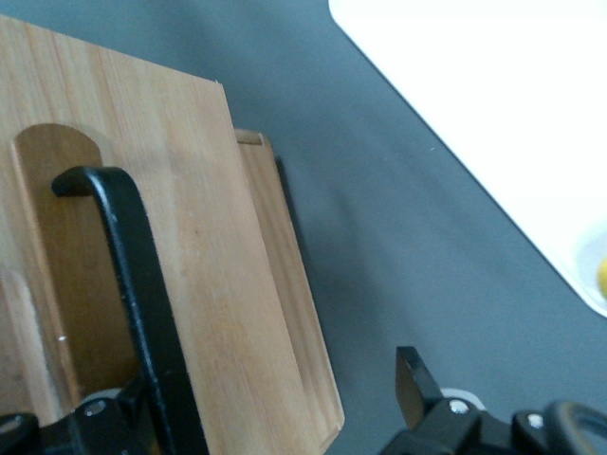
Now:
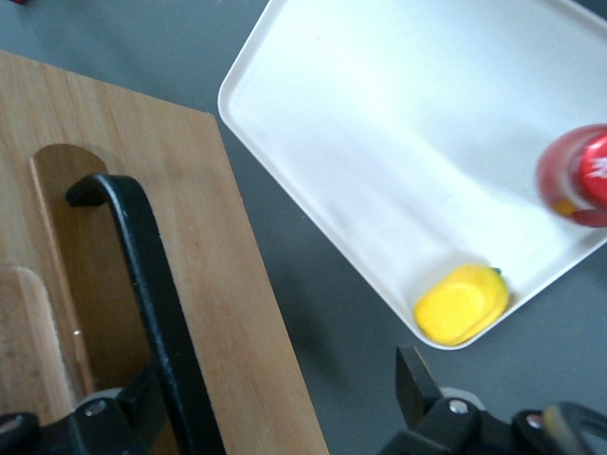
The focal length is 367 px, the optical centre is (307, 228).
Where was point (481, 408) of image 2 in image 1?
on the gripper
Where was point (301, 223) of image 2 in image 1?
[436, 151]
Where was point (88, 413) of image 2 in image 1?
on the gripper
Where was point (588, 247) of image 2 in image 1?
out of view
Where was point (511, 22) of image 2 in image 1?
out of view
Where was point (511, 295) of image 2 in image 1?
out of view
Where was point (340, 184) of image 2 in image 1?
[505, 102]
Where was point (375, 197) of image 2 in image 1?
[556, 121]
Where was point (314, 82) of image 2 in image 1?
out of view
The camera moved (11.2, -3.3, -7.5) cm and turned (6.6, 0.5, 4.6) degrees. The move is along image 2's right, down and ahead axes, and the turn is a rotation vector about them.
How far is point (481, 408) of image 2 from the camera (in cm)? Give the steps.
Match in image 1: it moves with the camera, so can't triangulate
Depth by eye ≈ 9.9 cm
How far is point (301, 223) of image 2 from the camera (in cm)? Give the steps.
Match in image 1: (436, 151)
Lens distortion: small
Without the rotation = (436, 151) rotated by (-6.6, -0.5, -4.6) degrees = (425, 185)
Disparity in x = 425 − 301 = 124 px
Pixels from centre = 425 − 307 = 118 px
Depth = (focal length × move right − pixels from centre × move ahead) ÷ disparity = (367 × 11.2 − 118 × (-7.5)) ÷ 124 = (4110.4 − (-885)) ÷ 124 = 4995.4 ÷ 124 = 40.3 cm
